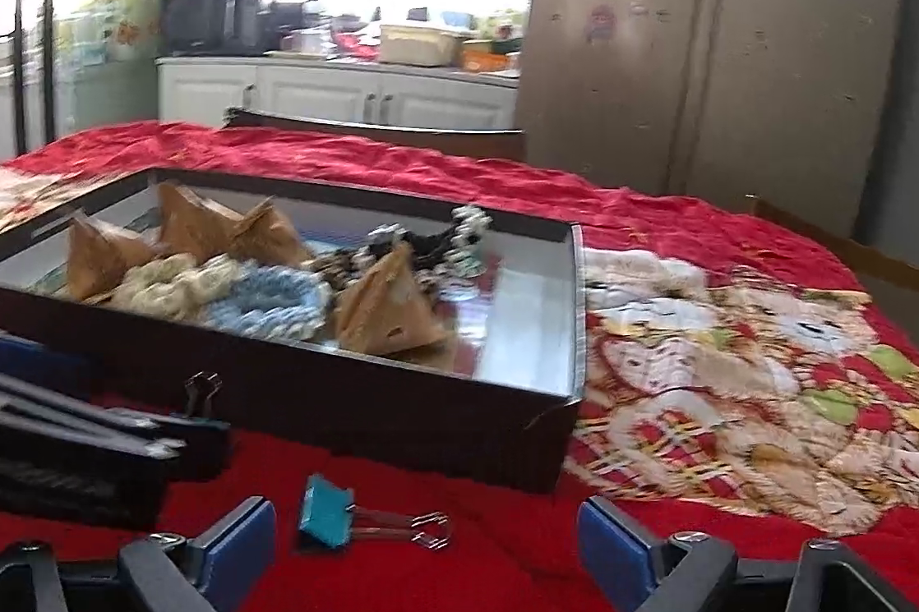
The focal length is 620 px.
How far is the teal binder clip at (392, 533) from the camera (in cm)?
19.8
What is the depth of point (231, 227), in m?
0.351
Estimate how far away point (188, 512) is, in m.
0.191
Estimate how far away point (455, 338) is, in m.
0.301
